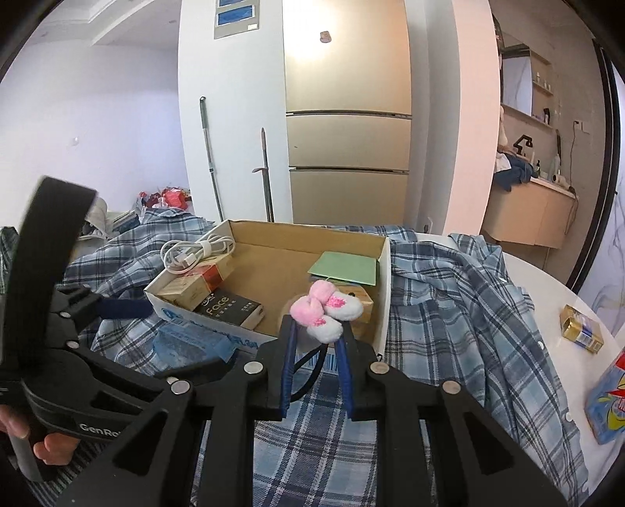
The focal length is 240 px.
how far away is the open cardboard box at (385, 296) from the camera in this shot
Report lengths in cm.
20.7 cm

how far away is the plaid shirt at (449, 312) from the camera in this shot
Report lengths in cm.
22.9 cm

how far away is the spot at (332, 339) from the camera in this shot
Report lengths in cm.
10.0 cm

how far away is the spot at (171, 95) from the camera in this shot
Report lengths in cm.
227.8 cm

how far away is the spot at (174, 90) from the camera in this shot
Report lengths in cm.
228.0 cm

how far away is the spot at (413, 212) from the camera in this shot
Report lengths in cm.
152.6 cm

